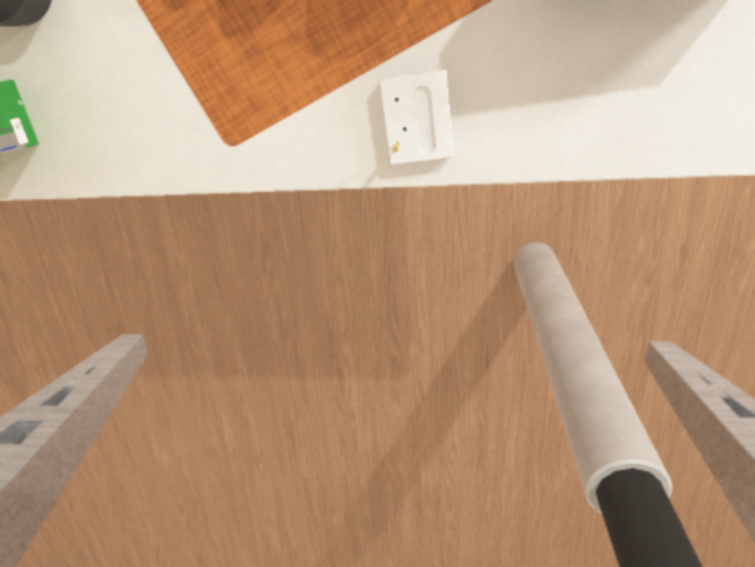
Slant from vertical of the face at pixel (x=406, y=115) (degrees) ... 90
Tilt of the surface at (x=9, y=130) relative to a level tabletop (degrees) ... 90
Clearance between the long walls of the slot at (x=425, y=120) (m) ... 0.014
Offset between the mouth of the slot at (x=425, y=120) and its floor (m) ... 0.004
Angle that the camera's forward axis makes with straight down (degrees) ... 26
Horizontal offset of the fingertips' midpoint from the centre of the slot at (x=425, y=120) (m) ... 0.008
